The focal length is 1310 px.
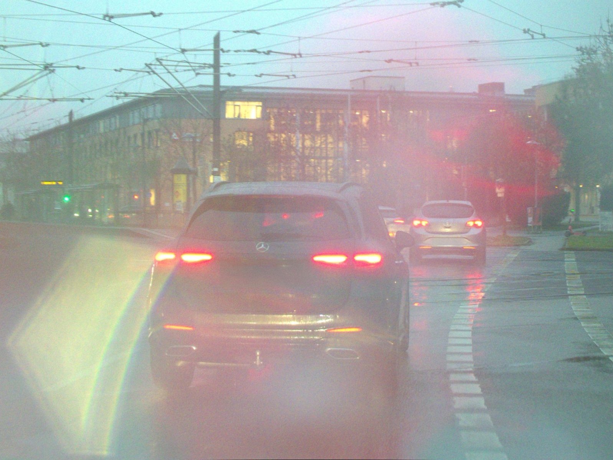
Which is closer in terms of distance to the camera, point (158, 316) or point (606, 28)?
point (158, 316)

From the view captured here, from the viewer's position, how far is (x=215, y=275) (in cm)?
882

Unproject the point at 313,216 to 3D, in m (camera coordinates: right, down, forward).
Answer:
(0.05, -0.09, 8.84)

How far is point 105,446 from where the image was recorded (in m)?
8.02

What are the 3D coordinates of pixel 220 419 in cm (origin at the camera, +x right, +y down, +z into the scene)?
(-57, 125, 874)

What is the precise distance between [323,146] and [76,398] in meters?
2.35

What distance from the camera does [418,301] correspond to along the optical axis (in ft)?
29.0

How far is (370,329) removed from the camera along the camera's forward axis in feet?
28.8

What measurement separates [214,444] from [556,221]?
62.6m

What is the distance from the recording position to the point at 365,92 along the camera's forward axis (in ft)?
28.6

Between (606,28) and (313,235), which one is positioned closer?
(313,235)

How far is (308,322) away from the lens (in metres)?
8.81

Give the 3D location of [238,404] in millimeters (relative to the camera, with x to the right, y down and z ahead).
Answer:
(-452, 1161, 8782)

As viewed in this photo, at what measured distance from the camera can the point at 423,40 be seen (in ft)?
28.4

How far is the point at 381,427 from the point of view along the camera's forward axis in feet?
28.4

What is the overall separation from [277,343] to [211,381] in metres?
0.52

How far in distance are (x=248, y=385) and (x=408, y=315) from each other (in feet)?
3.86

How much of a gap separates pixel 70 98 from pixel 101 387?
1828 inches

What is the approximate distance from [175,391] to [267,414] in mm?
639

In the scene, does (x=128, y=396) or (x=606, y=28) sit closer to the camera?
(x=128, y=396)

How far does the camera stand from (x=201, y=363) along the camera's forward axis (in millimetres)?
8776
